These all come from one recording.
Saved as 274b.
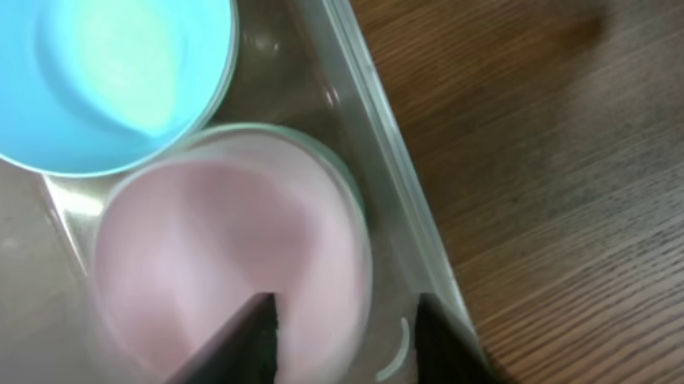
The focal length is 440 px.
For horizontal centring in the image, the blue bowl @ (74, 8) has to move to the right.
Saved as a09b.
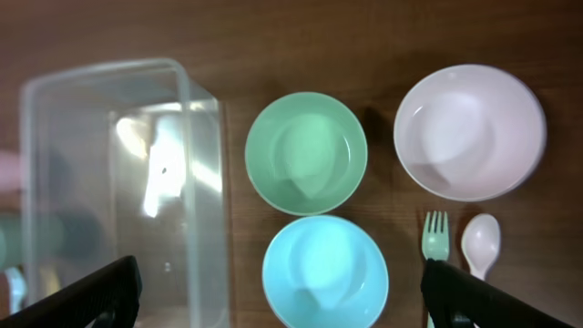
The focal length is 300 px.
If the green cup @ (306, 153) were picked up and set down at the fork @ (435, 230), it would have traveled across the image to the right.
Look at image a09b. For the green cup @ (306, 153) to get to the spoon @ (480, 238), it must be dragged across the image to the right.
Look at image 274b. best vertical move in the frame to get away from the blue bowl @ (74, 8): down
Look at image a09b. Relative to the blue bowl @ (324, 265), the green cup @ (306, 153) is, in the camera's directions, 1.9 cm left, 12.1 cm up and 0.7 cm forward.
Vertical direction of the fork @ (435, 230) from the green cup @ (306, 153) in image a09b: down
